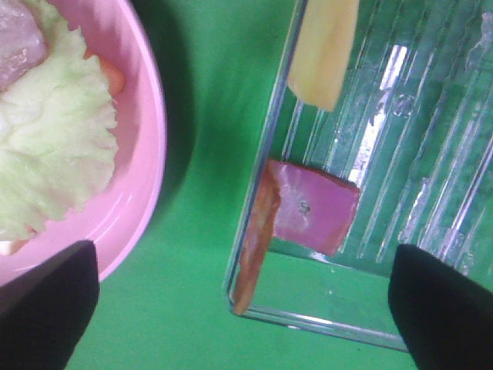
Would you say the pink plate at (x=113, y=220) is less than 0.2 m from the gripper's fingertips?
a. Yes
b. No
a
